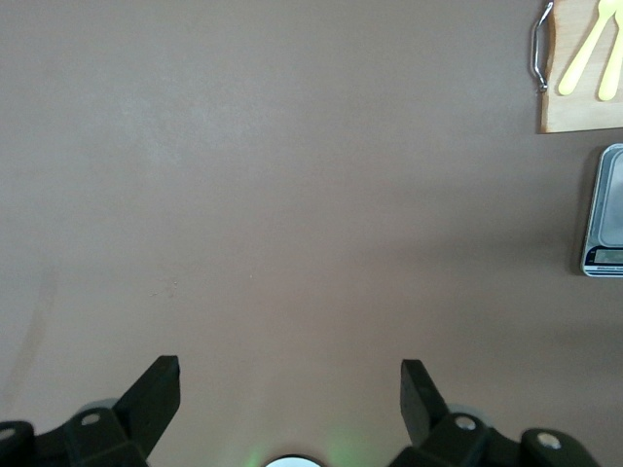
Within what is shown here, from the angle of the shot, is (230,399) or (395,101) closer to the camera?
(395,101)

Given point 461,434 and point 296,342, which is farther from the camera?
point 296,342

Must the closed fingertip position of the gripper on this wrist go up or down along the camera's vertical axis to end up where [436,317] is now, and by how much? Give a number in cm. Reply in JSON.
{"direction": "down", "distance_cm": 7.2}

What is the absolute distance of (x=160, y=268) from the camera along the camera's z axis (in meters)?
0.619

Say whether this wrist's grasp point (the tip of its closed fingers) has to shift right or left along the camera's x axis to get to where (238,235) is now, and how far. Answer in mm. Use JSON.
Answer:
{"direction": "left", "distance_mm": 112}

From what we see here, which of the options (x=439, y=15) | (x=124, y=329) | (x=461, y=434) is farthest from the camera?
(x=124, y=329)

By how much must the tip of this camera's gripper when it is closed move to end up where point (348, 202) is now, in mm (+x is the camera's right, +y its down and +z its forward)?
(64, -117, 425)

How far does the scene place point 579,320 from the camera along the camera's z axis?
62.6 cm

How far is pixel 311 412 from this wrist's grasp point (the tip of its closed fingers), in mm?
570

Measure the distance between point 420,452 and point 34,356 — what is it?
2.599 ft

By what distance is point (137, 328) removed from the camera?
64.5 centimetres

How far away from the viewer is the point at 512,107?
1.809 ft

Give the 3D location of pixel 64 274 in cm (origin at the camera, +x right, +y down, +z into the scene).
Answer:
(-41.8, 6.2, 62.5)

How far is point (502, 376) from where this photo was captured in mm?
652

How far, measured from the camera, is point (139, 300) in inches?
24.93

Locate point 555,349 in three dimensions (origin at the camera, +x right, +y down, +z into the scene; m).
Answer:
(0.411, 0.192, 0.639)

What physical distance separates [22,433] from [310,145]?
514 mm

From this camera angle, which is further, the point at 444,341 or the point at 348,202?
the point at 444,341

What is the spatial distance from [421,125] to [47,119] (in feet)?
1.857

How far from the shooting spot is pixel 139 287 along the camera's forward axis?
0.628m

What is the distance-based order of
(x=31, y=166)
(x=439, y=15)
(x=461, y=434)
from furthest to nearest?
1. (x=31, y=166)
2. (x=439, y=15)
3. (x=461, y=434)

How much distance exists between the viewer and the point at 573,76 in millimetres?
520

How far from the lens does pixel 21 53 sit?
54.7cm

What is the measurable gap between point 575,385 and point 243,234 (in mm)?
630

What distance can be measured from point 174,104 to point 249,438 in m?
0.591

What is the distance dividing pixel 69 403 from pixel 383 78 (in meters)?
0.776

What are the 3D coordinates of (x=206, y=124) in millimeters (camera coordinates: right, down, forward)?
(-162, -171, 566)
